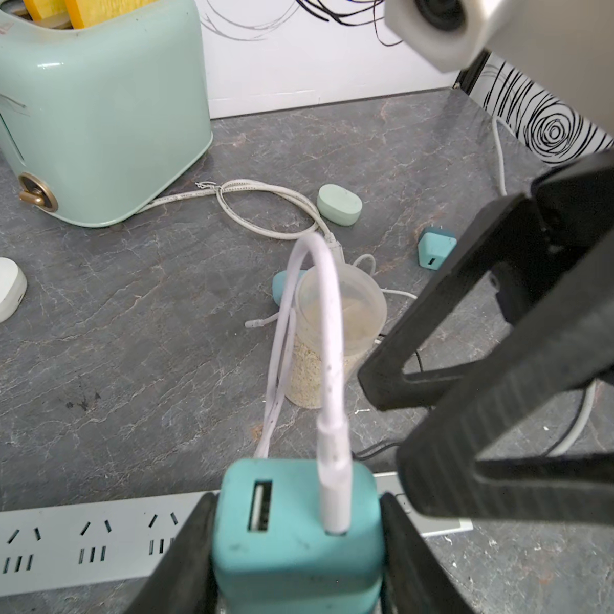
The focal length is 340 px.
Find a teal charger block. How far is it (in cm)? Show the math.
Pixel: (290, 568)
Opposite edges: (214, 536), (382, 536)
Span in the image = 382 - 214 = 168 px
Physical span ≈ 3.6 cm
Distance from the camera = focal length * physical span / span in the image = 340 * 3.6 / 168 = 7.3 cm
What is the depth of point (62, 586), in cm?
21.0
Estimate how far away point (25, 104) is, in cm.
27.2
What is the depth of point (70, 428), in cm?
28.3
